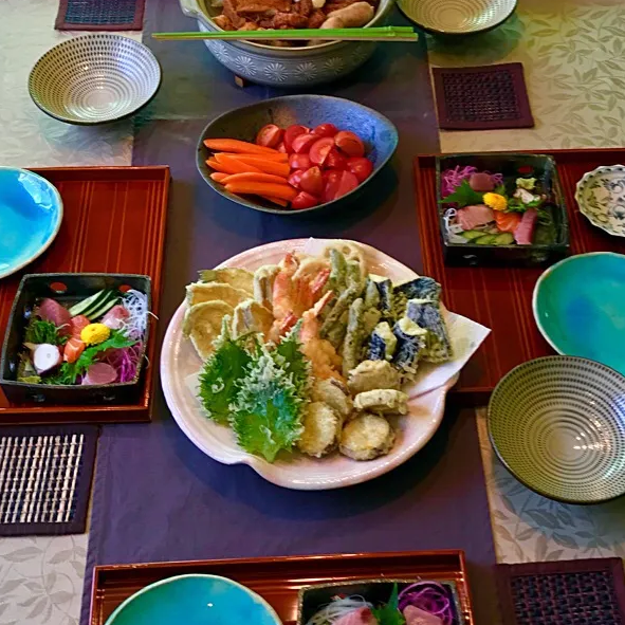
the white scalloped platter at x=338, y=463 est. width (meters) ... 0.29
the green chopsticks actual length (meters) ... 0.32
